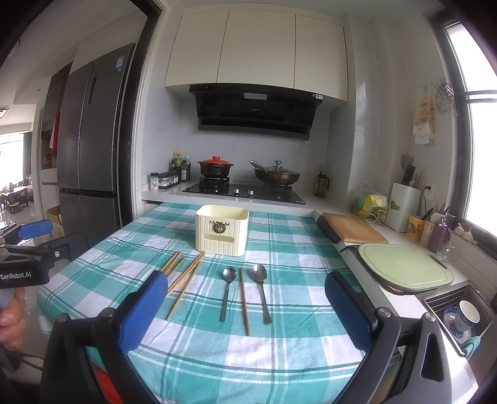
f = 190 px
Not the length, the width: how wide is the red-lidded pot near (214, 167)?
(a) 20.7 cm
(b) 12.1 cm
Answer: (a) 20.7 cm
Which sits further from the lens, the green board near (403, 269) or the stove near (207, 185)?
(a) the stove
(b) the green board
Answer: (a) the stove
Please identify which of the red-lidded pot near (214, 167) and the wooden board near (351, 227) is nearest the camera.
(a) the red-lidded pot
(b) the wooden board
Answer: (b) the wooden board
